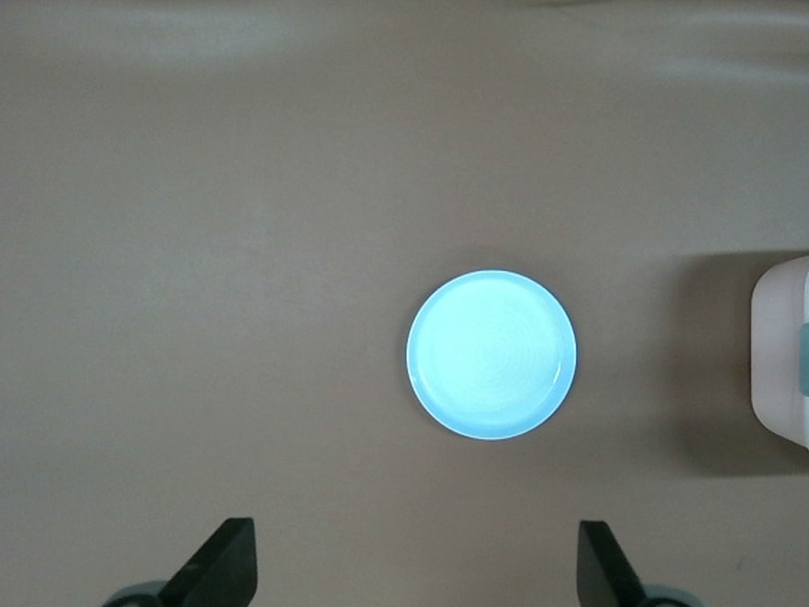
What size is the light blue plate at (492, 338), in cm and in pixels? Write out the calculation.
Actual size ~ 18.6 cm
Opposite edges: (491, 271), (491, 439)
Size in the image = 439 - 271 = 168 px
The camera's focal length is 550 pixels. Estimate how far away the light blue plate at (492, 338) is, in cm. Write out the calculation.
Depth = focal length * actual size / size in the image = 550 * 18.6 / 168 = 60.9 cm
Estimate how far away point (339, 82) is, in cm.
59.8
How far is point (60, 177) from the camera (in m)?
0.595
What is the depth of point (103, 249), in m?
0.601
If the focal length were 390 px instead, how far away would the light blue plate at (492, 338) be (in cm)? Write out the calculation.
Depth = focal length * actual size / size in the image = 390 * 18.6 / 168 = 43.2 cm
